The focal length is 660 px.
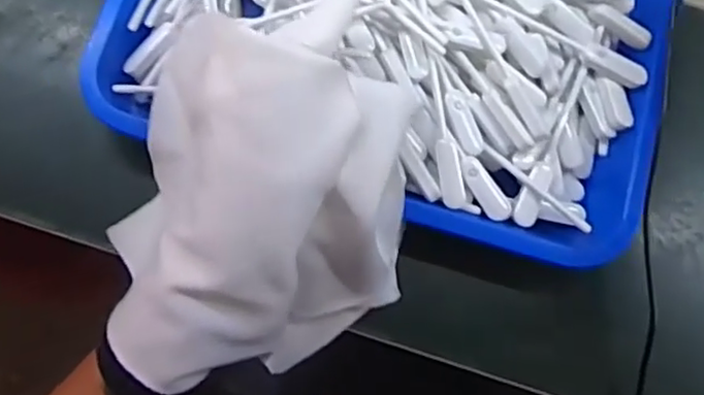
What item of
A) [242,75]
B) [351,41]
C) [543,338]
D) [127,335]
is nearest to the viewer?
[242,75]

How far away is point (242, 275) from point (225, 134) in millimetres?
70

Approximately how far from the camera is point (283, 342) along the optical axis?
0.435m

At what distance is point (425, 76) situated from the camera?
431 millimetres

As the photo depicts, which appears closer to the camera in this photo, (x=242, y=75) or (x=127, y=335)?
(x=242, y=75)

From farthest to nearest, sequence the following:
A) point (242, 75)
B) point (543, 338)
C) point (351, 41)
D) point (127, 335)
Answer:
point (543, 338)
point (351, 41)
point (127, 335)
point (242, 75)

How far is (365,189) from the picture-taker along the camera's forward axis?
1.185ft

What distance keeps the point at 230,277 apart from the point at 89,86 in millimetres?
173

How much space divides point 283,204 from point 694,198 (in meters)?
0.307

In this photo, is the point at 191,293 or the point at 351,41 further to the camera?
the point at 351,41

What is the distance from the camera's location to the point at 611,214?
0.438 metres

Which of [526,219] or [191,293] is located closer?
[191,293]

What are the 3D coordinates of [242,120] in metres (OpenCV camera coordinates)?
(-0.054, -0.038, 0.315)

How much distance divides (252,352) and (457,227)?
15.0 cm

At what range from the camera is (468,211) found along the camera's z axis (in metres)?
0.428

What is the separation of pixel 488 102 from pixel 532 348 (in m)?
0.170

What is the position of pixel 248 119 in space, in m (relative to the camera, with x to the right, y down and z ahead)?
(-0.051, -0.038, 0.312)

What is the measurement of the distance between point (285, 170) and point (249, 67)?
0.053m

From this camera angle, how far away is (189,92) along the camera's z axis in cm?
35.4

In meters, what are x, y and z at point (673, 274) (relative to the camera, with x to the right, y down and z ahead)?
(0.214, 0.050, 0.475)

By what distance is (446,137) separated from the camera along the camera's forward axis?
429 millimetres

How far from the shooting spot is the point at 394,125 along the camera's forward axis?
1.239ft

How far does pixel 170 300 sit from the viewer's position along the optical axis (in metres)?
0.334
